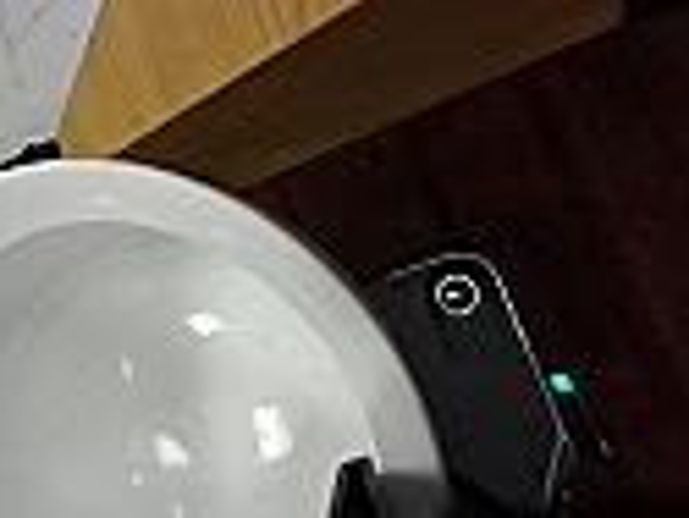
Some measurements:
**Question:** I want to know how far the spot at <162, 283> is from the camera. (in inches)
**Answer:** Around 6.2 inches.

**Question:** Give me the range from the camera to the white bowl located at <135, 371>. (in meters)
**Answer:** Around 0.172 meters.

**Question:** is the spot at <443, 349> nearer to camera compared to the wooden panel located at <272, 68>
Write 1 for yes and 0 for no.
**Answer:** 0

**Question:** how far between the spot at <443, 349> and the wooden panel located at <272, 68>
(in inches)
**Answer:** Around 21.6 inches.

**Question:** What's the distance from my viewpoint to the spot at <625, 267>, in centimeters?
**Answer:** Around 82.2 centimeters.

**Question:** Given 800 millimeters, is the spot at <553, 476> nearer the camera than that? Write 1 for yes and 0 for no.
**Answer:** 1

